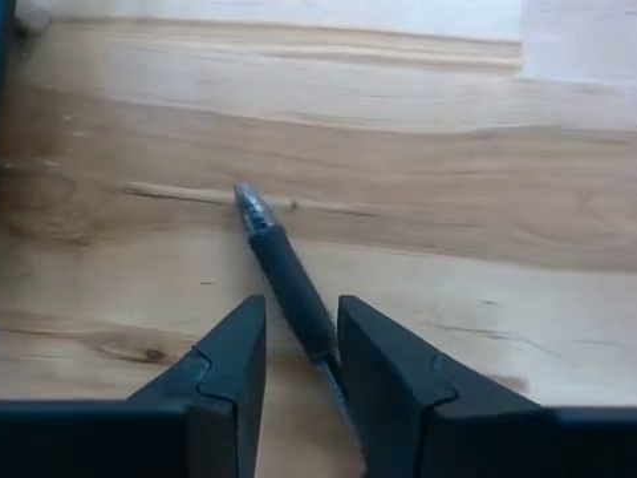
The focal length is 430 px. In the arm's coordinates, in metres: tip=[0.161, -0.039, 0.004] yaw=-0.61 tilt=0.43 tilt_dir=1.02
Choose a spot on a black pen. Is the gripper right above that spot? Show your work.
Black pen: pixel (288, 271)
Where the gripper would land: (305, 316)
Gap right in the image: about -0.005 m
Gap up in the image: about 0.012 m
Image right, in the arm's axes = (cos(yaw), sin(yaw)) = (cos(-0.61), sin(-0.61)) = (0.820, -0.573)
Image up, in the arm's axes = (-sin(yaw), cos(yaw)) = (0.573, 0.820)
Move = gap right * image right + gap up * image up = -0.005 * (0.820, -0.573) + 0.012 * (0.573, 0.820) = (0.003, 0.013) m
Goal = tip + move = (0.161, -0.039) + (0.003, 0.013) = (0.164, -0.026) m
Length of the move = sqrt(0.003^2 + 0.013^2) = 0.013 m
Lined up (within 0.02 m)? 0.013 < 0.02, so yes
